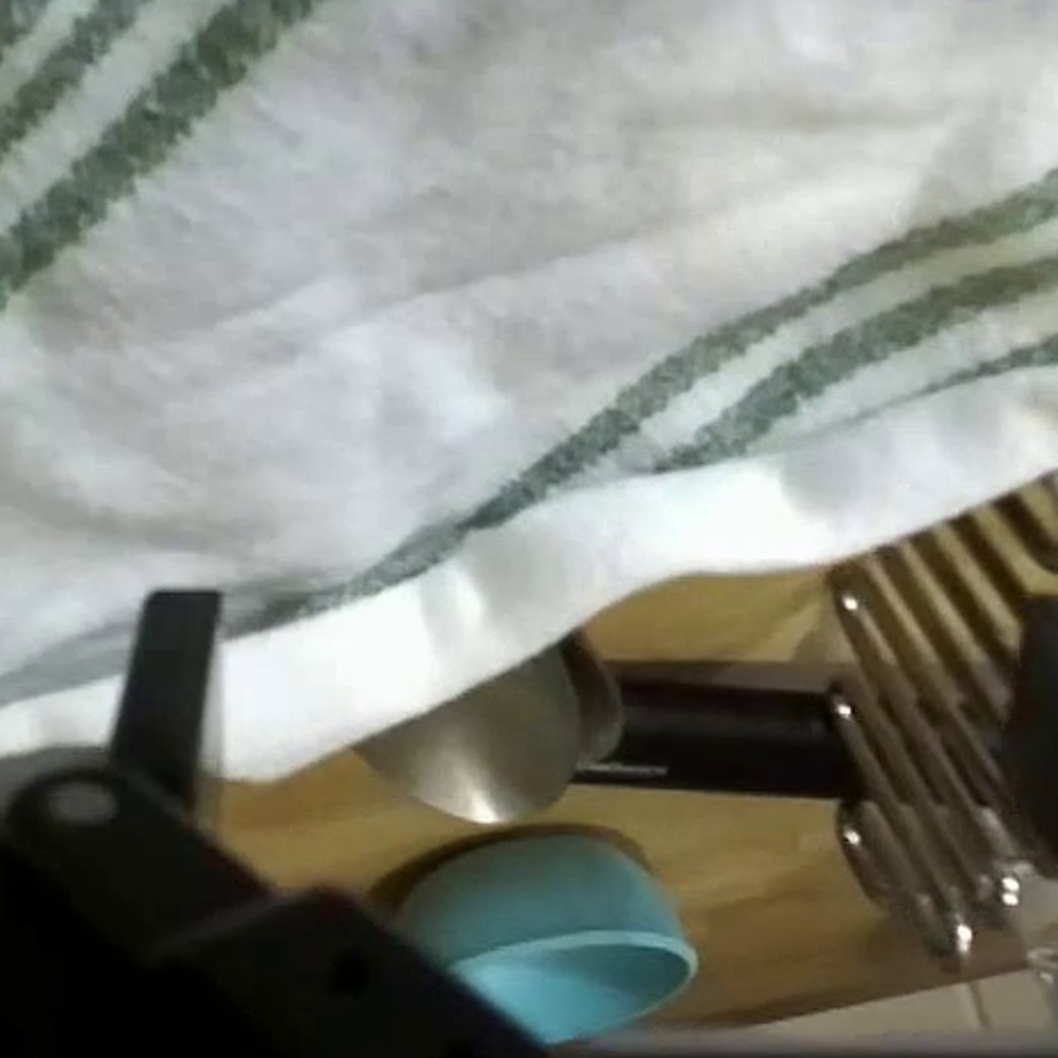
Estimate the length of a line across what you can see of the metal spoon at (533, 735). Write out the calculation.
Actual size ≈ 3.8 cm
Endpoints: (413, 798), (617, 692)
Size in the image = √((617 - 413)² + (798 - 692)²) = 230 px
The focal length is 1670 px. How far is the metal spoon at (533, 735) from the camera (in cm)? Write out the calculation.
Distance from the camera = focal length × actual size / size in the image = 1670 × 3.8 / 230 = 27.6 cm
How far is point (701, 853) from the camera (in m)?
0.410
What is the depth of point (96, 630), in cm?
22.2
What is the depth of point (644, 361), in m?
0.217
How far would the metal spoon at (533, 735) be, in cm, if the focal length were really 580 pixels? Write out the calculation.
Distance from the camera = focal length × actual size / size in the image = 580 × 3.8 / 230 = 9.6 cm
